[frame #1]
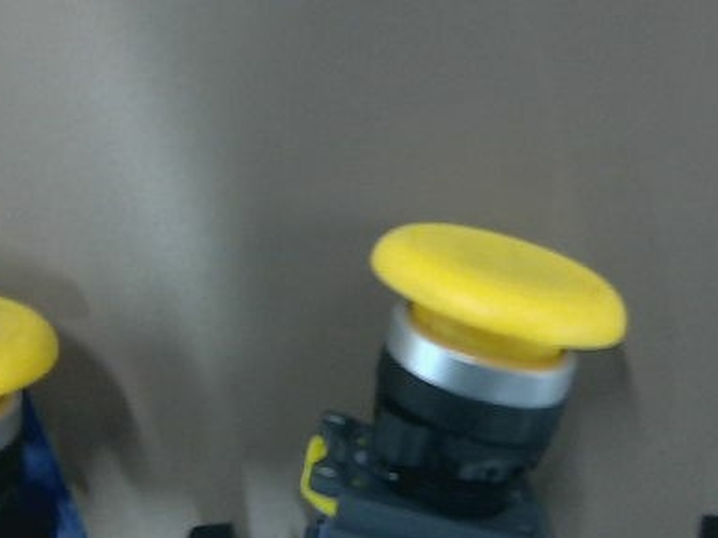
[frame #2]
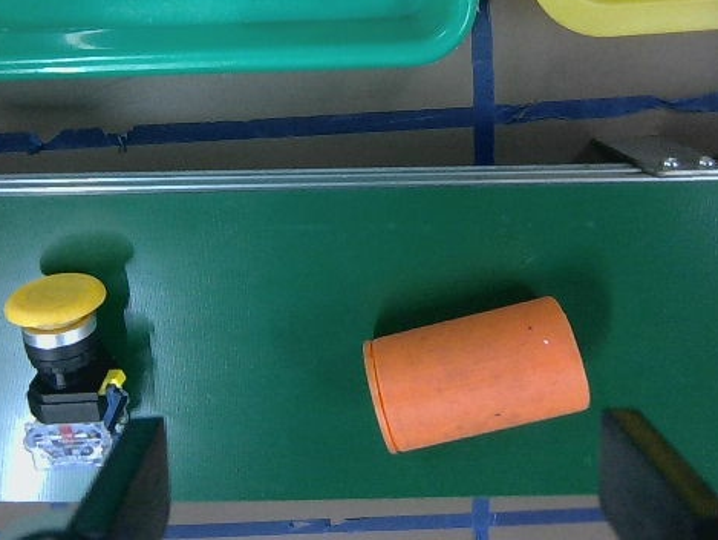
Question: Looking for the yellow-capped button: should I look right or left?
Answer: Left.

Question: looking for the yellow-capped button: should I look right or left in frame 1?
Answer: Right.

